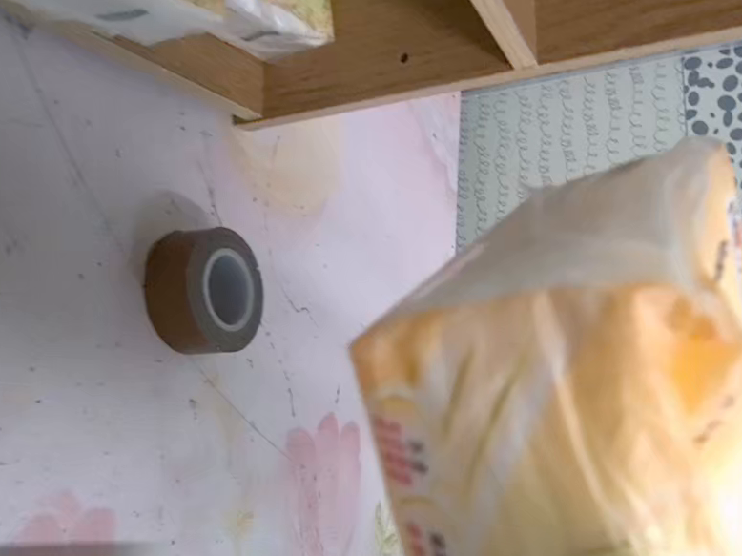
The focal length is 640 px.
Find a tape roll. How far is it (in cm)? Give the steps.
Pixel: (201, 263)
Opposite edges: (145, 296), (261, 286)
Apparent size = sqrt((261 - 145)^2 + (296 - 286)^2) = 116 px
Real size ≈ 5.6 cm
Depth = focal length * real size / apparent size = 640 * 5.6 / 116 = 30.9 cm
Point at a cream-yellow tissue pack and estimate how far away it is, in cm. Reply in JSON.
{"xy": [564, 379], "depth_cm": 7.5}
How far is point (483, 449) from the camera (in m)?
0.08
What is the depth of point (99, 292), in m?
0.27
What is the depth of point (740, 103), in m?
0.74
